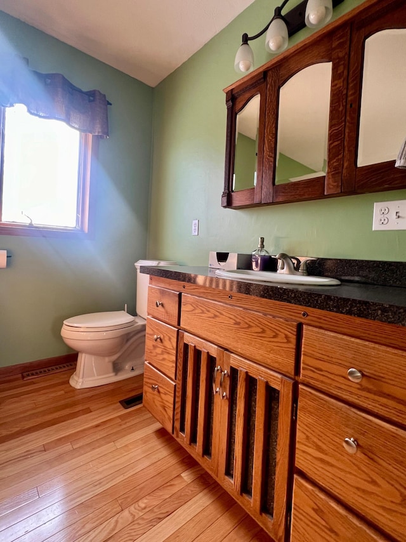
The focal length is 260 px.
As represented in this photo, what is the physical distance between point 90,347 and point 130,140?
5.89ft

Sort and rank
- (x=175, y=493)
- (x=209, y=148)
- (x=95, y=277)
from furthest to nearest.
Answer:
(x=95, y=277), (x=209, y=148), (x=175, y=493)

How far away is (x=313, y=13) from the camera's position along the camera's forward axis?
3.48ft

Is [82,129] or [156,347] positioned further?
[82,129]

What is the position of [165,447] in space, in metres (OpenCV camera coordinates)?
(-0.18, 0.87, 1.25)

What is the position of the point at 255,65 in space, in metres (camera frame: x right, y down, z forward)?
(0.30, -1.18, 1.46)

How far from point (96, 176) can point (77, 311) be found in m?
1.13

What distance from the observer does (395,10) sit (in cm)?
94

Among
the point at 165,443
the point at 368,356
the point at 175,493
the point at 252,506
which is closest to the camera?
the point at 368,356

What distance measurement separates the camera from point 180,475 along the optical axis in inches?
43.3

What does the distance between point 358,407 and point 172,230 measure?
5.87ft

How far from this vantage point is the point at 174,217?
212cm

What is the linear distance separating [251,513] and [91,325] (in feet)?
4.28

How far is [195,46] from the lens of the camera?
1.86 metres

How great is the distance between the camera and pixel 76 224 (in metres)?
2.12

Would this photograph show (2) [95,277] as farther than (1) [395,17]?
Yes

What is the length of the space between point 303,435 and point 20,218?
216 centimetres

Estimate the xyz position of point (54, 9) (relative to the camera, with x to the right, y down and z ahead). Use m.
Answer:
(-0.97, -1.70, 1.66)

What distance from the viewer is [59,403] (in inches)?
61.1

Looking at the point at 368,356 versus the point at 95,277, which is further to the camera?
the point at 95,277

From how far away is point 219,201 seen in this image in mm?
1680

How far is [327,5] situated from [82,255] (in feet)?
6.81

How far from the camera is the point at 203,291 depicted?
1.00m
